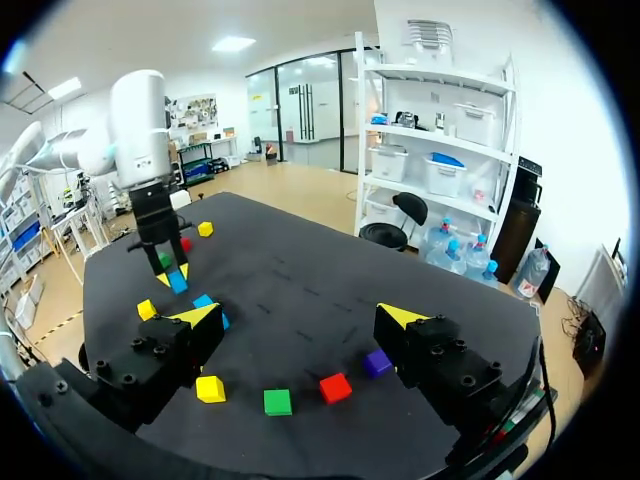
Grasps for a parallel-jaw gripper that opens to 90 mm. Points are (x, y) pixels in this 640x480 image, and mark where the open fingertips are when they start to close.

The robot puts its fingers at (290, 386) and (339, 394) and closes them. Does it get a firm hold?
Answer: No

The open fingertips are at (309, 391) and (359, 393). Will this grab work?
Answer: Yes

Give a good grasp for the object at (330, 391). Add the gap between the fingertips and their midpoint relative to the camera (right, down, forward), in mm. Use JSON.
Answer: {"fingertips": [[314, 399], [352, 383]], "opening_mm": 53, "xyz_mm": [37, 203, 210]}

